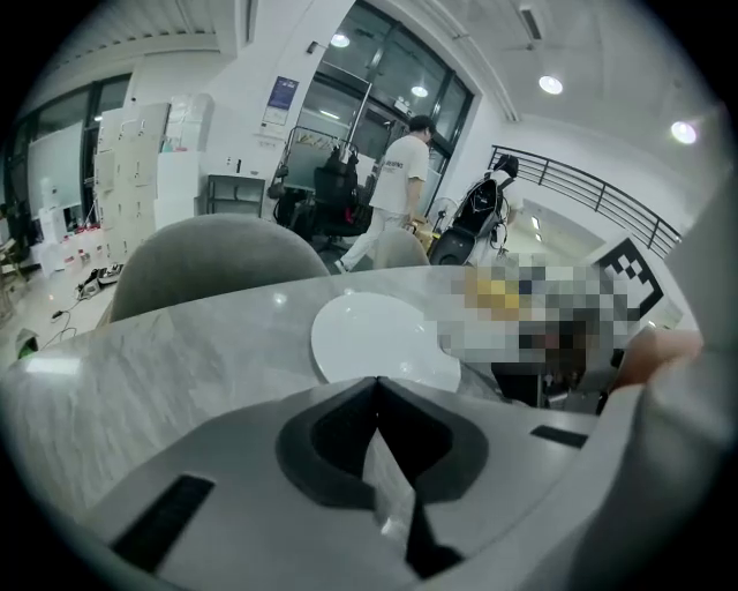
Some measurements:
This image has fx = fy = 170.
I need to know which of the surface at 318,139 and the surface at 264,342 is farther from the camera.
The surface at 318,139
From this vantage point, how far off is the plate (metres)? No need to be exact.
About 0.18 meters
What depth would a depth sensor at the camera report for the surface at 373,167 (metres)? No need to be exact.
About 2.86 meters
